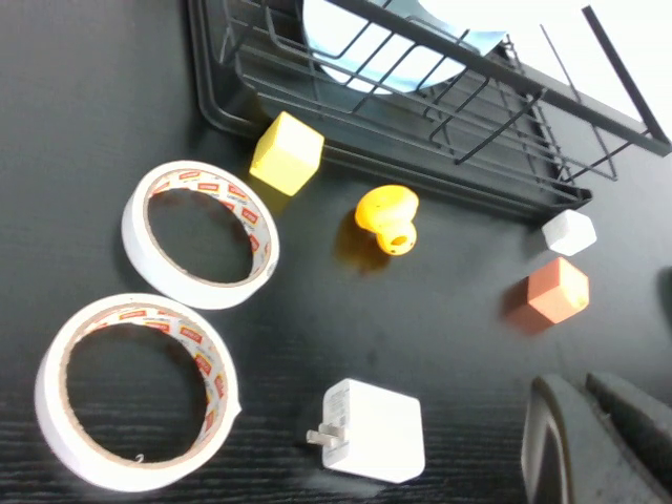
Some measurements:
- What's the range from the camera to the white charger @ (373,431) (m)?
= 0.362
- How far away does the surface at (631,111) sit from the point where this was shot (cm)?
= 104.4
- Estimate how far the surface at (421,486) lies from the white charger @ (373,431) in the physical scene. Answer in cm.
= 7.0
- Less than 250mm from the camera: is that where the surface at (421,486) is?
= No
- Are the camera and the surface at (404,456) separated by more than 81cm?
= No
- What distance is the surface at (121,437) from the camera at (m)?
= 0.311
